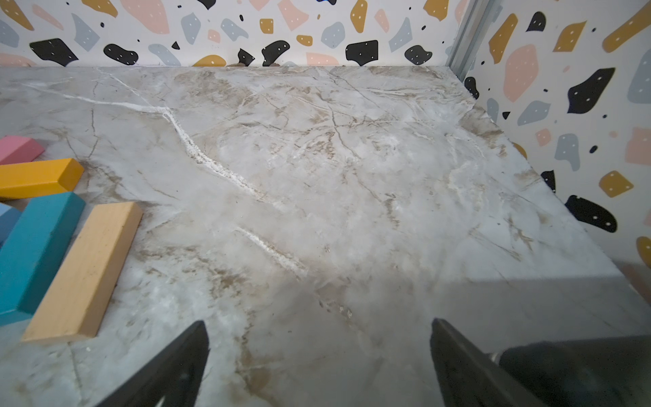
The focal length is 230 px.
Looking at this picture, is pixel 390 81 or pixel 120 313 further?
pixel 390 81

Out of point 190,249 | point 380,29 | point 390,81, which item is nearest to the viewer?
point 190,249

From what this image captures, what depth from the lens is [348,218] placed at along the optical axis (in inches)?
7.61

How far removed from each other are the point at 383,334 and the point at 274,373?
0.227 feet

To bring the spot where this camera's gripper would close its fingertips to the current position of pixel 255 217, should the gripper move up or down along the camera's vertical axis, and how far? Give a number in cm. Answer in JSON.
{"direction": "up", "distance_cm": 3.9}

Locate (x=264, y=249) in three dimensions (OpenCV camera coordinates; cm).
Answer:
(-4.3, 3.4, 17.5)

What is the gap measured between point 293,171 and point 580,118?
294 millimetres

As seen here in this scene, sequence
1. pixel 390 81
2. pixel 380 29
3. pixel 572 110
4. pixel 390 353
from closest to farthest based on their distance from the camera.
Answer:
pixel 390 353 → pixel 572 110 → pixel 390 81 → pixel 380 29

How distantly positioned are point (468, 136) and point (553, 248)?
0.133 m

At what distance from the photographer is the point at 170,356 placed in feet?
0.242

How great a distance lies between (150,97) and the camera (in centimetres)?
29.2

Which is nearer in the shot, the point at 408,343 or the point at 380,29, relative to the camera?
the point at 408,343

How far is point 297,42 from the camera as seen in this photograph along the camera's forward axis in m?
0.361

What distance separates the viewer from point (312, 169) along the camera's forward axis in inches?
8.87

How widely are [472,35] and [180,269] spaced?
46.9 centimetres

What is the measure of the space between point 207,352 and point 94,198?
0.192m

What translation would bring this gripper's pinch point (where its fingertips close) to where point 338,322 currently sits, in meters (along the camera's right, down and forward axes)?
(0.011, 0.021, 0.052)

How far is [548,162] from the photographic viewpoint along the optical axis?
26.3 centimetres

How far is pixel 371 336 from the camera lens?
143 millimetres

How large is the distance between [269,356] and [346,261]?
7.5 centimetres

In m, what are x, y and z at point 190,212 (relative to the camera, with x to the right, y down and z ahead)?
(-0.110, 0.008, 0.193)

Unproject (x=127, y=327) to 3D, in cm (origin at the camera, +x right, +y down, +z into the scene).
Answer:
(-12.1, 7.3, 14.2)

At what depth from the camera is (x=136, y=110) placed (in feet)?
0.905

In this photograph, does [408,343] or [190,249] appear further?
[190,249]

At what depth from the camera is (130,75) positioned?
32.2 centimetres

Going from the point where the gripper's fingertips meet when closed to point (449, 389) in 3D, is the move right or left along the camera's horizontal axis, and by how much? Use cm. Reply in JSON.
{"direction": "right", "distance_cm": 4.7}

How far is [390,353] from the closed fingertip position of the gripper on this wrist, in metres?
0.069
